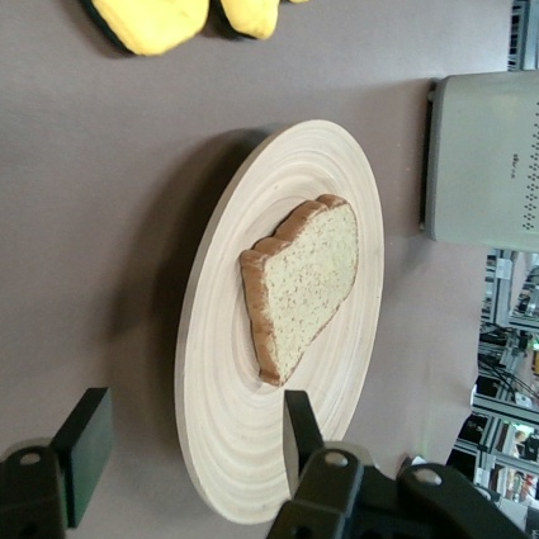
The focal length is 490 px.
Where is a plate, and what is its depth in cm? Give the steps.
Location: (227, 411)
Edges: (238, 523), (318, 121)
Size in pixels = √((318 − 238)² + (523 − 121)²) = 410 px
Physical size ≈ 28.0 cm
Distance = focal length × physical size ÷ size in pixels = 490 × 28.0 ÷ 410 = 33.5 cm
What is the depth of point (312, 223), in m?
0.37
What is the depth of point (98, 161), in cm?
25.3
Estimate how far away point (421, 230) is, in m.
0.76
